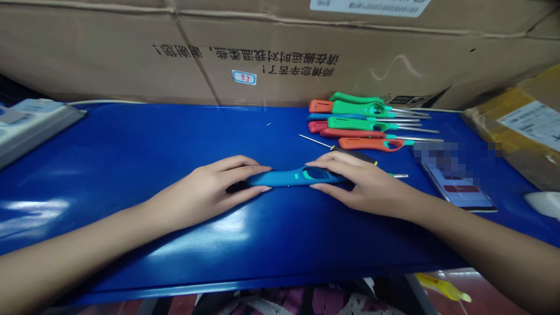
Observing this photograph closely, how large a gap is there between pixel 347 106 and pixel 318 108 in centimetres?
5.8

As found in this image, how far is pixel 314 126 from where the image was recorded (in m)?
0.289

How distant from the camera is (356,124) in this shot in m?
0.279

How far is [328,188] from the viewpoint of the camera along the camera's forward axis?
202 mm

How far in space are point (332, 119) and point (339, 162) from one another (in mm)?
133

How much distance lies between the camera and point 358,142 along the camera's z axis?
269 millimetres

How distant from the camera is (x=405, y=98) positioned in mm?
340

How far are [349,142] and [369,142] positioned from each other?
0.141 feet

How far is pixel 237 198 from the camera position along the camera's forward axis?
176mm

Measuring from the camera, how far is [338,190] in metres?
0.194

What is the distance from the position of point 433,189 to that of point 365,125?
0.188 meters

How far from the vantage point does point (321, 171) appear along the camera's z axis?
0.234 metres

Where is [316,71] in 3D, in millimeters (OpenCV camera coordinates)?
(58, -208, 256)

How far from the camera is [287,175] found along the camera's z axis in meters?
0.213

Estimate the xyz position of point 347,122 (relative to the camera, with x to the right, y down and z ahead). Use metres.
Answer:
(0.123, -0.090, 0.275)

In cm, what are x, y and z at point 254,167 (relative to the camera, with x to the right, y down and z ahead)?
(-4.0, 1.8, 19.0)
